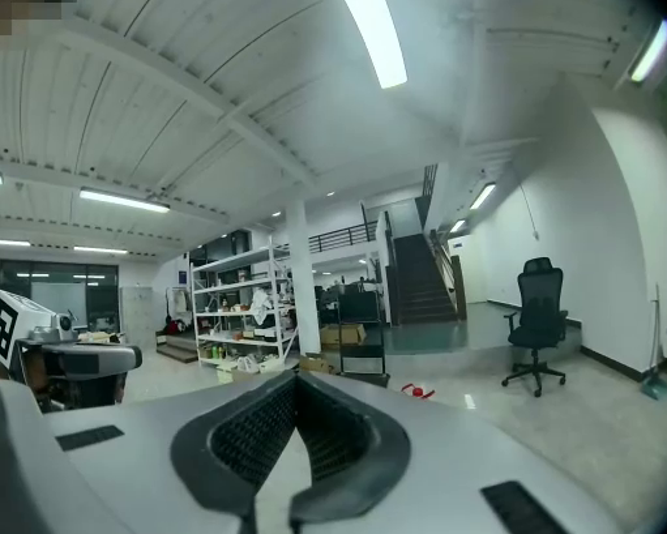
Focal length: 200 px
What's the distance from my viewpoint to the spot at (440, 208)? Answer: It's about 14.5ft away.
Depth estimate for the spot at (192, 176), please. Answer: It's about 6.9ft away.
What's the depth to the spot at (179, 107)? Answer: About 3.7ft from the camera.
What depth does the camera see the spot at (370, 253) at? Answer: It's 27.4ft away.
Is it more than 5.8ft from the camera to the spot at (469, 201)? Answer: Yep
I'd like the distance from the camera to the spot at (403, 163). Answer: It's 8.1ft away.
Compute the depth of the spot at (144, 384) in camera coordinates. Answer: Maybe 6.5ft.
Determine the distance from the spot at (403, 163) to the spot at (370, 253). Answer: It's about 19.5ft.
